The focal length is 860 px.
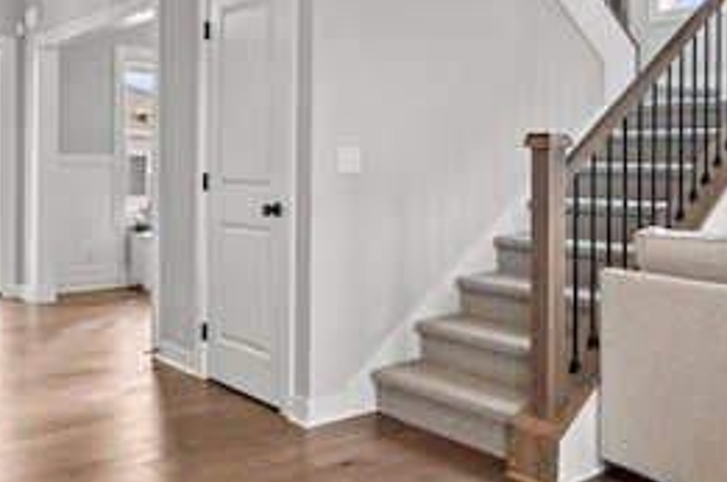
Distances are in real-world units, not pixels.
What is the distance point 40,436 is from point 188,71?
6.49ft

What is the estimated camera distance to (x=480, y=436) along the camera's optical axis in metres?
3.33

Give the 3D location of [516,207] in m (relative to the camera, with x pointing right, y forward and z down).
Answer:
(0.82, 4.48, -0.18)

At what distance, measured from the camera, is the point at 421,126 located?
13.2ft

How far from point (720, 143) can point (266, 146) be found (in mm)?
2110

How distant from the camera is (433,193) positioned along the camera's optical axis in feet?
13.5

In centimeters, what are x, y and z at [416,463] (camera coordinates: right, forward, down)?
(21, 325, 81)

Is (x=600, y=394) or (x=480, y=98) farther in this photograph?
(x=480, y=98)

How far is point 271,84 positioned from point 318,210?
0.68m

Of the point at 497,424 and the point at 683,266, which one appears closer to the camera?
the point at 683,266

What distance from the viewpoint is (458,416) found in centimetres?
344

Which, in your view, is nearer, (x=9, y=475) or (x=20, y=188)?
(x=9, y=475)

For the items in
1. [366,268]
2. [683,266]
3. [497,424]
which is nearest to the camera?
[683,266]

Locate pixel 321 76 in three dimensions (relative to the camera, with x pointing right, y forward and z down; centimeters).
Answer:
(-16, 372, -70)

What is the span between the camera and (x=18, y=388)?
181 inches

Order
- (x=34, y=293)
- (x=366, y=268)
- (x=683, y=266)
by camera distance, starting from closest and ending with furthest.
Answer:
(x=683, y=266), (x=366, y=268), (x=34, y=293)

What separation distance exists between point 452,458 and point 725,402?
3.79 feet

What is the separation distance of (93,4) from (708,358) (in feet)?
15.9

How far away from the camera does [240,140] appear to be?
4.33 metres

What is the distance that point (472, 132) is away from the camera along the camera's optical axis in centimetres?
423

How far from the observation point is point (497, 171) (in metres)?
4.36

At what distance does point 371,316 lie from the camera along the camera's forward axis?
3.96 metres

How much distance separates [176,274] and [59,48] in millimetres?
3276
